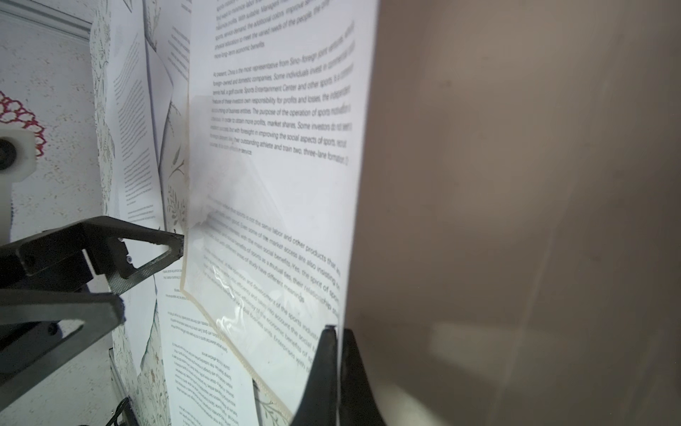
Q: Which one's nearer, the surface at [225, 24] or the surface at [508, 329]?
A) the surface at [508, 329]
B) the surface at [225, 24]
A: A
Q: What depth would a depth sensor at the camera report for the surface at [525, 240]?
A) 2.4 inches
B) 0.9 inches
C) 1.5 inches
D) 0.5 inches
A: A
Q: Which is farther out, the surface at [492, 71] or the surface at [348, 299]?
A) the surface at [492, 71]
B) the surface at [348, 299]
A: B
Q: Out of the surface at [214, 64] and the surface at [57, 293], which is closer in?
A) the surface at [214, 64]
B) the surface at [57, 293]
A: B
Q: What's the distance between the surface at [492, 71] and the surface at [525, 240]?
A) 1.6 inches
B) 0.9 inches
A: A
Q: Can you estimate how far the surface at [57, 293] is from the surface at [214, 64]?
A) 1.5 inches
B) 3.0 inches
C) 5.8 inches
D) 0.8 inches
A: C
